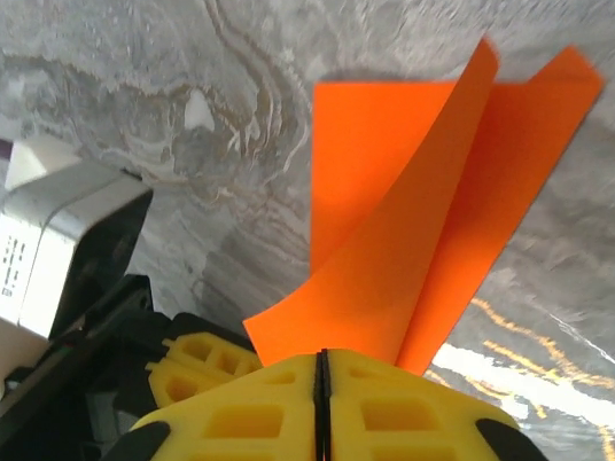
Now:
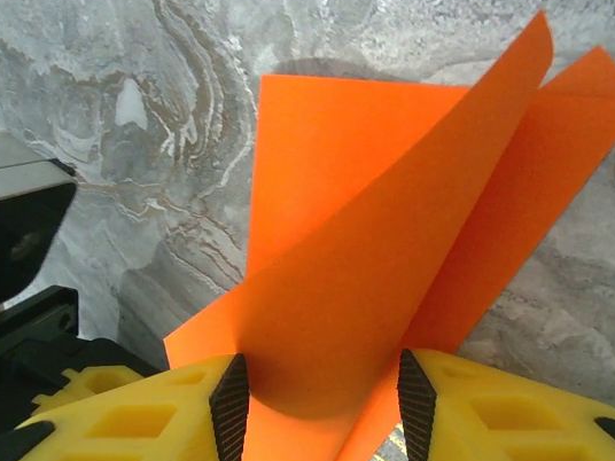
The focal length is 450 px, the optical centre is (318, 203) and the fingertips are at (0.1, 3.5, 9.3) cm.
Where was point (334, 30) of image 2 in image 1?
[371, 40]
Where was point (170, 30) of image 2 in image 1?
[230, 47]
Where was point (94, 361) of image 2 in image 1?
[184, 331]
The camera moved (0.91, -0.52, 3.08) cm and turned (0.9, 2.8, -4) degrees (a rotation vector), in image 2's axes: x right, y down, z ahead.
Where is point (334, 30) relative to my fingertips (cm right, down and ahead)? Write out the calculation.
Same point in image 1: (371, 40)
Lens distortion: small, but the parallax is too slight for a reliable depth
Depth ≈ 10.5 cm
Right of the camera = (x - centre x) × depth / focal length = (334 - 318) × 10.5 / 450 = 0.4 cm
Down from the camera = (y - centre y) × depth / focal length = (30 - 203) × 10.5 / 450 = -4.0 cm
Offset = (right, down, depth) - fingertips = (0.4, -4.0, 10.5) - (0.1, 3.5, 9.3) = (0.3, -7.5, 1.2) cm
Between the fingers? no
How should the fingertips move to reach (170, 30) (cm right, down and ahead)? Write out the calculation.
Same point in image 1: (230, 47)
Lens distortion: small
Corrected for the turn = (230, 47) rotated by (-0.9, -2.8, 4) degrees = (218, 47)
Parallax in x = 218 - 170 = 48 px
Pixels from centre = 218 - 318 = -100 px
Depth = (focal length × move right - pixels from centre × move ahead) / parallax = (450 × 0.91 - (-100) × 3.08) / 48 = (409.5 - (-308)) / 48 = 717.5 / 48 = 14.9 cm
Right of the camera = (x - centre x) × depth / focal length = (170 - 318) × 14.9 / 450 = -4.9 cm
Down from the camera = (y - centre y) × depth / focal length = (30 - 203) × 14.9 / 450 = -5.7 cm
Offset = (right, down, depth) - fingertips = (-4.9, -5.7, 14.9) - (0.1, 3.5, 9.3) = (-5.0, -9.2, 5.6) cm
Between the fingers? no
